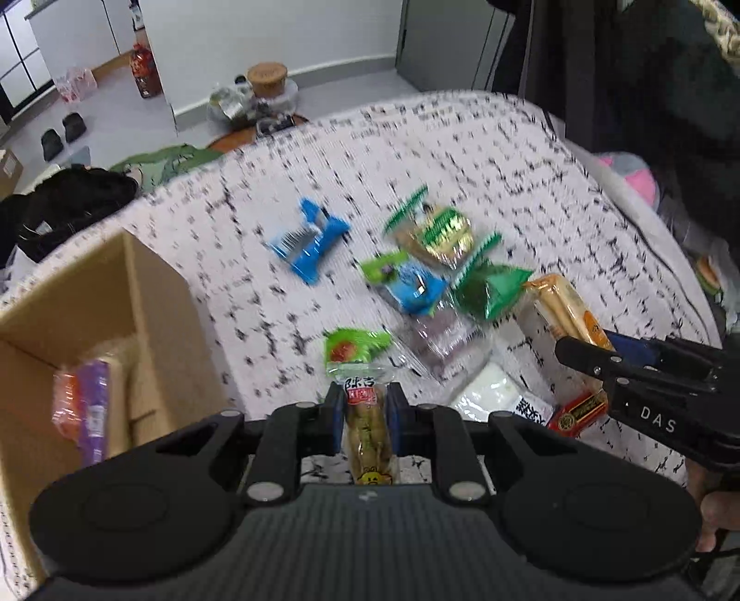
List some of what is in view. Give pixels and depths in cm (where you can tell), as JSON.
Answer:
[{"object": "cardboard box", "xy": [139, 296], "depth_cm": 14.8}, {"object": "patterned cloth", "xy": [486, 153], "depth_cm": 31.5}, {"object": "narrow clear-wrapped snack stick", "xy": [368, 435]}, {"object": "purple pack", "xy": [93, 416], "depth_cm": 17.3}]

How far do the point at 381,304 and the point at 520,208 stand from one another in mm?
166

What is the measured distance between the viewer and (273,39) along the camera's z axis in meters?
0.902

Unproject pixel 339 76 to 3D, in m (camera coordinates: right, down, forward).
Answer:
(-0.108, -0.929, 1.146)

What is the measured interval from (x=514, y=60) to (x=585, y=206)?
365 mm

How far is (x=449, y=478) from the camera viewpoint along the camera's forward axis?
0.209 feet

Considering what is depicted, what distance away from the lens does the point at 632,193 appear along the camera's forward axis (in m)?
0.272

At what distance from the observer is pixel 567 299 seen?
0.644ft

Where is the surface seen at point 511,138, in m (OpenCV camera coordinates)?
(0.160, -0.188, 0.321)

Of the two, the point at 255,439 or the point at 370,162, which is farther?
the point at 370,162

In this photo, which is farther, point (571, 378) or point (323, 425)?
point (571, 378)

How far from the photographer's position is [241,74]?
973mm

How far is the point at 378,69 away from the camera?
118.5cm

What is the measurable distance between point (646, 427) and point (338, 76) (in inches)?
57.06

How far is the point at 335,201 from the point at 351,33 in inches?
47.17

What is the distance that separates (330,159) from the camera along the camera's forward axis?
305mm

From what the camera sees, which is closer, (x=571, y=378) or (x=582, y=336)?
(x=582, y=336)

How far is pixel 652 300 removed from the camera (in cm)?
23.6
